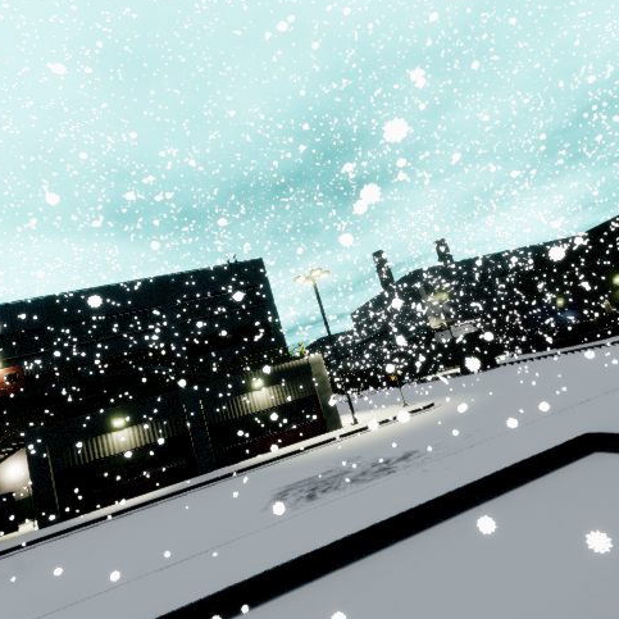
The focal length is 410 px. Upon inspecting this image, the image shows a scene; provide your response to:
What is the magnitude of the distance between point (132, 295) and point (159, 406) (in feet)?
40.7

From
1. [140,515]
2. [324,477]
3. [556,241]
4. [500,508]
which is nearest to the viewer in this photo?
[500,508]

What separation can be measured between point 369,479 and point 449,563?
586 centimetres

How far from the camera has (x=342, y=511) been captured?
30.0ft

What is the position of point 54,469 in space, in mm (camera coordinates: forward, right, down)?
(21465, -13388, 8451)

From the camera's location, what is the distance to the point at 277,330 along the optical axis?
34.7m

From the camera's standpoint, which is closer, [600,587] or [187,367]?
[600,587]

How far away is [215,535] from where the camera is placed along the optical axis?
37.0 ft

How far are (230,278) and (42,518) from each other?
2061 centimetres

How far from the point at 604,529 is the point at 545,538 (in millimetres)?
841

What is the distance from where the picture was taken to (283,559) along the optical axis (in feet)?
24.4

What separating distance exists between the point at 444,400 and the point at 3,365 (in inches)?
1202

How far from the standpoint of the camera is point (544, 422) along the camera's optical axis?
39.1 ft

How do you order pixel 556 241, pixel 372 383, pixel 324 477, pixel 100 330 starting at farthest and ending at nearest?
pixel 556 241, pixel 372 383, pixel 100 330, pixel 324 477

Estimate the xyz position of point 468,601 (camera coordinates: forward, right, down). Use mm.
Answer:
(5413, 2118, 3911)

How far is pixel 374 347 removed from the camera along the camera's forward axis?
75548 millimetres

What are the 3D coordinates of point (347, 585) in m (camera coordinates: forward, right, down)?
(6.80, 0.64, 4.63)

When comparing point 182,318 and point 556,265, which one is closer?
point 182,318

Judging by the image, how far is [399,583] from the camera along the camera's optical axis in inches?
251

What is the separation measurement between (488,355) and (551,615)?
3927 cm

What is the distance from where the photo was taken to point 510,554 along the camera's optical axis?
6277mm

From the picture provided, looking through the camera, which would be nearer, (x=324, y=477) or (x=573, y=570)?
(x=573, y=570)

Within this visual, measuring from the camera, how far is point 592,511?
6838 millimetres
